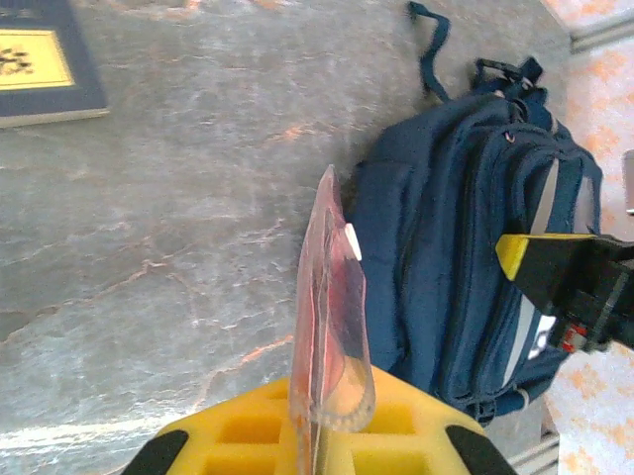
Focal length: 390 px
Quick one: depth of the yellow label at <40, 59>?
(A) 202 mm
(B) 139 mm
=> (A)
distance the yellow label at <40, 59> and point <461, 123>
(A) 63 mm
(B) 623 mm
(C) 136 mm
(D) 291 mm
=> (D)
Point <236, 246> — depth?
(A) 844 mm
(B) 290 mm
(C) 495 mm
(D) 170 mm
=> (B)
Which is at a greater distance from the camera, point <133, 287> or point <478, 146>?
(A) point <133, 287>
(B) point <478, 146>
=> (B)
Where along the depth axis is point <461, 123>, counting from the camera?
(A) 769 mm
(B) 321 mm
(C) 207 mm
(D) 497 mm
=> (B)
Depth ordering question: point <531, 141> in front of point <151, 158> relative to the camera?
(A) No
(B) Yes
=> (A)
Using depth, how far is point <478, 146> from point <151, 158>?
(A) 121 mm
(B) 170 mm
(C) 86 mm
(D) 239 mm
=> (D)
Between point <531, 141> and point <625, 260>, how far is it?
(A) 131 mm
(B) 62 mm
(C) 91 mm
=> (A)
